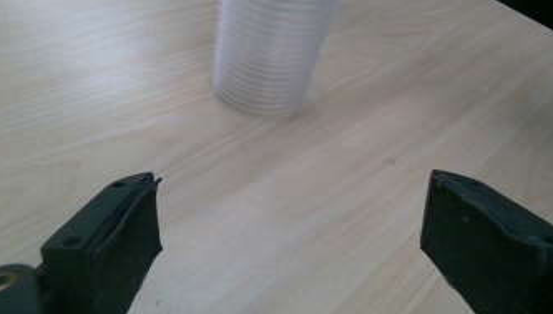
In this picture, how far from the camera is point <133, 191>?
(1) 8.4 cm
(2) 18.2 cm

1

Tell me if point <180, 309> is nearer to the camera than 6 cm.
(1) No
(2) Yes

1

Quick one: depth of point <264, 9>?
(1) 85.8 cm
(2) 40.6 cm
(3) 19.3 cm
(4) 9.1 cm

3

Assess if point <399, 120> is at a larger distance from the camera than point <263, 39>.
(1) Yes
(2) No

1

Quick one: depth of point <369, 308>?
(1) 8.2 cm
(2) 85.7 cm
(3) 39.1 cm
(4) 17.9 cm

4

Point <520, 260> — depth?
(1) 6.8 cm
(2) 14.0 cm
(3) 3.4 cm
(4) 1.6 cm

1

